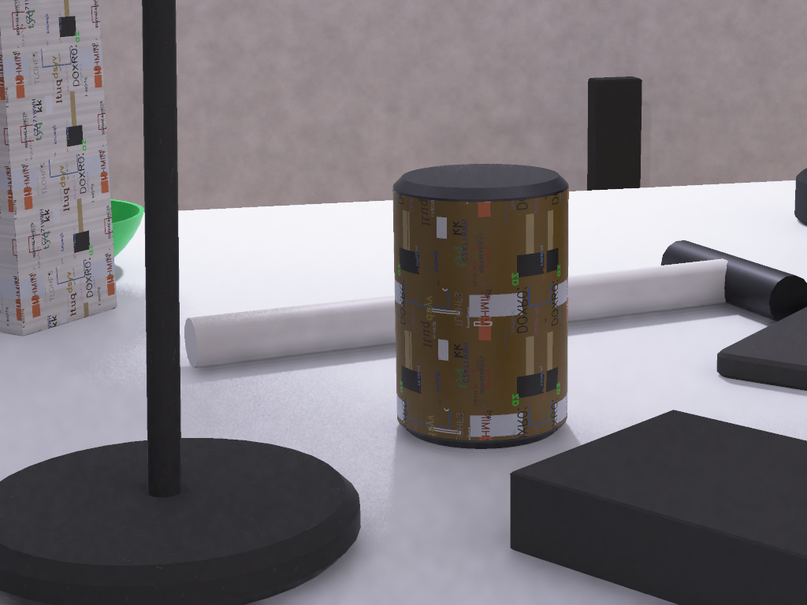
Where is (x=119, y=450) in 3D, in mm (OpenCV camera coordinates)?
(-109, 57, 622)

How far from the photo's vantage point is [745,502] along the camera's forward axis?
1.717 feet

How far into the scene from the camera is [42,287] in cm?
87.9

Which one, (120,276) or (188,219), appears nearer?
(120,276)

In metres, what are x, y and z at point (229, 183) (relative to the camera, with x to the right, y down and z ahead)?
(-0.435, -0.297, 4.036)

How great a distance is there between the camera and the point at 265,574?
51.9cm

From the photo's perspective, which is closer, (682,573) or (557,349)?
(682,573)

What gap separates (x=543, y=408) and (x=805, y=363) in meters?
0.148

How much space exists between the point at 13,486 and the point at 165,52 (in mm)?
166

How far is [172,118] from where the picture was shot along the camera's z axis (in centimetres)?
57.3

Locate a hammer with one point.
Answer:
(586,302)

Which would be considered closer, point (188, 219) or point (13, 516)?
point (13, 516)

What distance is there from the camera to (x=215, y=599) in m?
0.512

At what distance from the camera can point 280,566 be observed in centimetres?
52.3

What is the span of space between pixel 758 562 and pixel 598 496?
0.203 feet

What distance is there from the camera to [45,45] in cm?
86.1

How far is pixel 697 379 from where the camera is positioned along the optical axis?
0.768 metres

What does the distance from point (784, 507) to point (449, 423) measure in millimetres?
183
